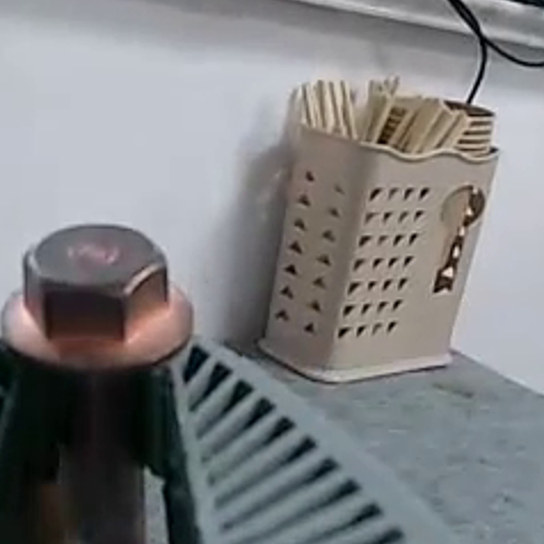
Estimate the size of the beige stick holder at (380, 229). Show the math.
Physical span ≈ 15.3 cm
Opposite edges: (359, 377), (395, 151)
Apparent span = √((395 − 359)² + (377 − 151)²) = 229 px
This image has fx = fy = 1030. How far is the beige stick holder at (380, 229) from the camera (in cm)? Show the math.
Depth = focal length × physical span / apparent span = 1030 × 15.3 / 229 = 68.8 cm
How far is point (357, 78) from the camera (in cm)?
72.5
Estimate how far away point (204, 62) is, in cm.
63.5
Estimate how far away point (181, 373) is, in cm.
11.3
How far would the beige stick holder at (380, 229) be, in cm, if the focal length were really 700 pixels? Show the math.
Depth = focal length × physical span / apparent span = 700 × 15.3 / 229 = 46.8 cm
